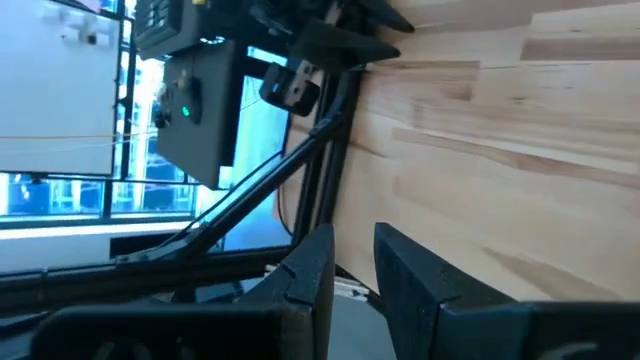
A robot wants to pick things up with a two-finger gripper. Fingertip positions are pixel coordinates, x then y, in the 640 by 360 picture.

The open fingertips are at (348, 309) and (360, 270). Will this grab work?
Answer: Yes

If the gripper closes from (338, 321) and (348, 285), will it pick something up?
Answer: No

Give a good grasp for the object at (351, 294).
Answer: [[349, 300], [356, 276]]

